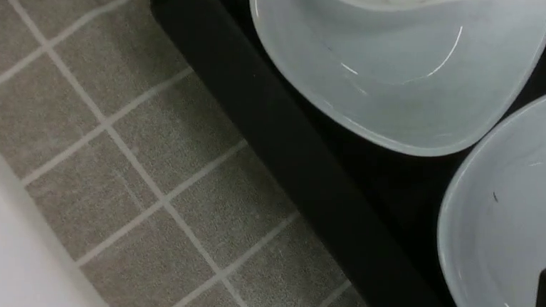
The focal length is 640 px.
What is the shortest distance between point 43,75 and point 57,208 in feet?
0.176

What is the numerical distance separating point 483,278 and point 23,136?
8.07 inches

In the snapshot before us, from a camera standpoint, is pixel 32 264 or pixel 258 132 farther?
pixel 258 132

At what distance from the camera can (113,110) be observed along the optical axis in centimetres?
27.4

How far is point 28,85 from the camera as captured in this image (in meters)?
0.270

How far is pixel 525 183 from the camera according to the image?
0.969ft

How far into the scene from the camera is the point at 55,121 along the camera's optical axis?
0.271 metres

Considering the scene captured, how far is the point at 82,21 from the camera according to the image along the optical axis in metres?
0.274

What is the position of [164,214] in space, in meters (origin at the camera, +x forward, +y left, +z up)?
(0.274, 0.045, -0.025)

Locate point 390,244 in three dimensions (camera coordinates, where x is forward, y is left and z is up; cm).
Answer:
(26.0, -4.8, -3.7)

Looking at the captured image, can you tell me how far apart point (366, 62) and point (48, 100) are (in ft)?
0.439

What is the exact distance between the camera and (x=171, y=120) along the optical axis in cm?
27.6

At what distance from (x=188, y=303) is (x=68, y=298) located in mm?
145

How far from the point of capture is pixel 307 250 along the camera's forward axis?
0.281m

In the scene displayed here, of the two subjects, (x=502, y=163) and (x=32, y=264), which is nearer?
(x=32, y=264)

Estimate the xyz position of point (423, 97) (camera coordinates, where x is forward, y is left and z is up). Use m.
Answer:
(0.286, -0.068, 0.025)

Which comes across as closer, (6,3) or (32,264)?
(32,264)

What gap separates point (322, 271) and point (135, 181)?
87 mm

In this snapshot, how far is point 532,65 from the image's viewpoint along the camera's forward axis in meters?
0.275

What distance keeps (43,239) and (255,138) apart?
0.432 feet

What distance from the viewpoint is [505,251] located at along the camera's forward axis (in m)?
0.292
